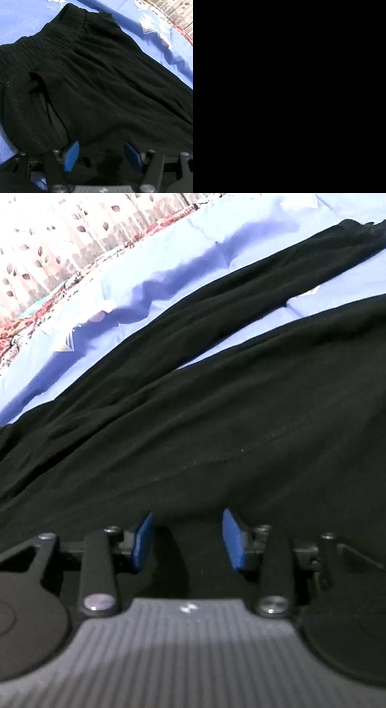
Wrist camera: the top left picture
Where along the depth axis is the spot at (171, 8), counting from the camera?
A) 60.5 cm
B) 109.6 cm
B

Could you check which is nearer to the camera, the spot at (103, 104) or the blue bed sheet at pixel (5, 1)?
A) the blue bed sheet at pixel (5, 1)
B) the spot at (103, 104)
B

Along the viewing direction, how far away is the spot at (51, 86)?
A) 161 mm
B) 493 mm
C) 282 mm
A

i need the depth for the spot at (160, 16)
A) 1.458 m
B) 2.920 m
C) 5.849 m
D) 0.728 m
D

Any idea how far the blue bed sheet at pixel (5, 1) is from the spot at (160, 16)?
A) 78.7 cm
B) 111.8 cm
A

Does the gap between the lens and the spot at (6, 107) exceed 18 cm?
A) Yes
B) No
B

